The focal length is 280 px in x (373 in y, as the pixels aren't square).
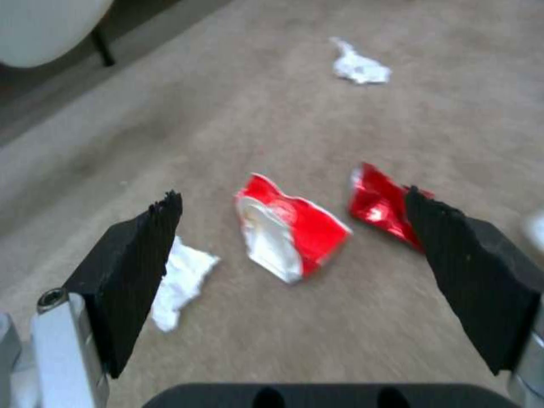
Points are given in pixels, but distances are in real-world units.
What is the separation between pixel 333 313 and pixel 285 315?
5.7cm

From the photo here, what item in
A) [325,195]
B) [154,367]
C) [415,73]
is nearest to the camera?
[154,367]

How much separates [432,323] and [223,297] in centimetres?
24.6

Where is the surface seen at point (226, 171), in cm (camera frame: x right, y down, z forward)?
(-7.8, -4.1, 46.7)

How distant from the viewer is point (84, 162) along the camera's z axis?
52.7cm

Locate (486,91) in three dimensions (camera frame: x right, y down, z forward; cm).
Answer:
(38.5, -15.2, 49.3)

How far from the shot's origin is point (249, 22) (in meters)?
0.748

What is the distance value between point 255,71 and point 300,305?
431 mm

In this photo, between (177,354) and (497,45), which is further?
(497,45)

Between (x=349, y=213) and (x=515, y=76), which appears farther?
(x=515, y=76)

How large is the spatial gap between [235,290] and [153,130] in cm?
33.9

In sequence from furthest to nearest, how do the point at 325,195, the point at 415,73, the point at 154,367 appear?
the point at 415,73 > the point at 325,195 > the point at 154,367

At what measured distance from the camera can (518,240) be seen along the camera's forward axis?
344 mm

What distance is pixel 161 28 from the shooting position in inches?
31.48

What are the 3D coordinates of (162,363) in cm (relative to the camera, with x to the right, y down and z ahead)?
(-12.9, 14.0, 31.9)

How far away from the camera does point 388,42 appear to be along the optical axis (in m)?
0.612

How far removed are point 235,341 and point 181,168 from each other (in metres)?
0.264

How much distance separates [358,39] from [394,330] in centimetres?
51.5

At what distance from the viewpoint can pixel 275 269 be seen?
35.6 centimetres

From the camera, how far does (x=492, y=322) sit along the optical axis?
8.0cm

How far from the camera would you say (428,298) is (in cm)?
32.1

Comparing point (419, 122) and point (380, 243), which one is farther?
point (419, 122)

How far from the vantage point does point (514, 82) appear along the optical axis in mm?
495
